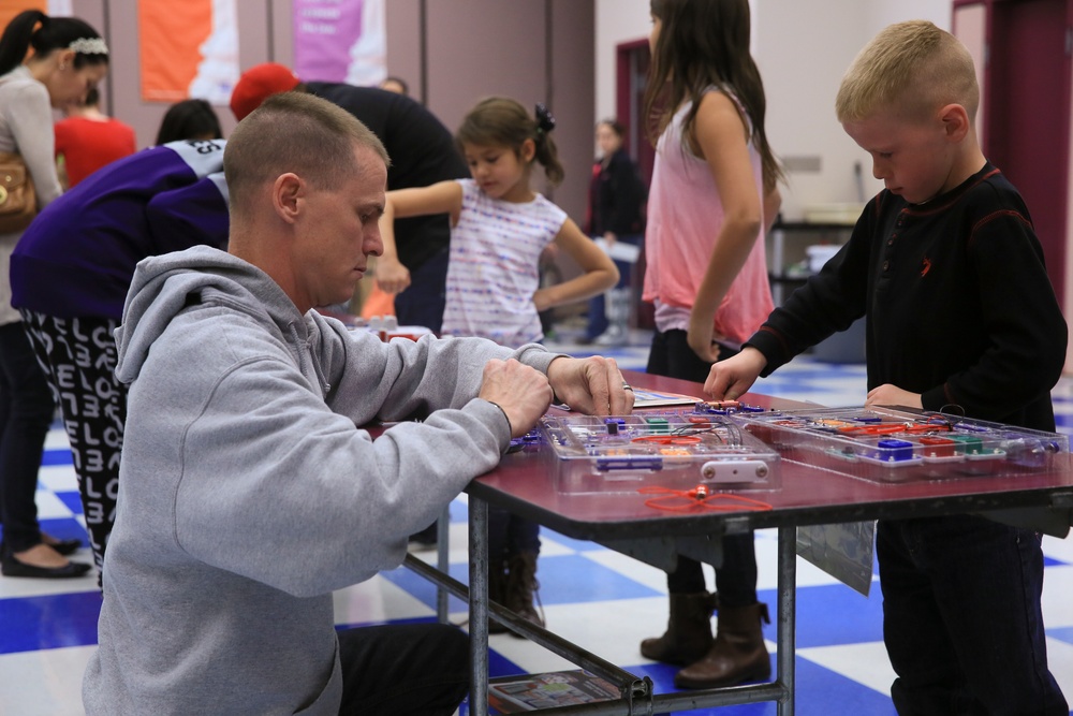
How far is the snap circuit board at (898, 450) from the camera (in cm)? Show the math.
Opposite edges: (760, 439), (1068, 439)
Actual span ≈ 33.2 cm
Apparent span = 1068 − 760 = 308 px
Focal length ≈ 1190 px
Depth = focal length × actual span / apparent span = 1190 × 33.2 / 308 = 128.3 cm
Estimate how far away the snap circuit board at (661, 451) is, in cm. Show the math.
Opposite edges: (555, 455), (775, 451)
Actual span ≈ 22.4 cm
Apparent span = √((775 − 555)² + (455 − 451)²) = 220 px
Depth = focal length × actual span / apparent span = 1190 × 22.4 / 220 = 121.2 cm
